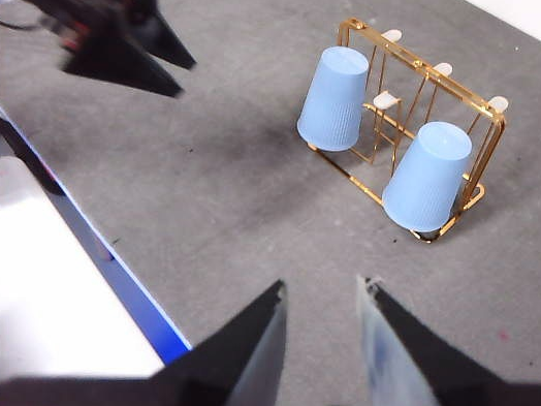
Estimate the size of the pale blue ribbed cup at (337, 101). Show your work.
True size ≈ 12.2 cm
Endpoints: (321, 149), (354, 51)
Size in pixels = sqrt((354 - 321)^2 + (149 - 51)^2) = 103 px
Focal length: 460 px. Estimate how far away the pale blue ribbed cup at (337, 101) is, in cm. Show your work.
Distance = focal length * true size / size in pixels = 460 * 12.2 / 103 = 54.5 cm
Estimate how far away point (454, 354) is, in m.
0.090
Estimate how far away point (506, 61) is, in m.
0.789
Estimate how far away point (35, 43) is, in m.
0.718
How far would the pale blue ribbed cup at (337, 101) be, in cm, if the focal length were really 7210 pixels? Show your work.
Distance = focal length * true size / size in pixels = 7210 * 12.2 / 103 = 854.0 cm
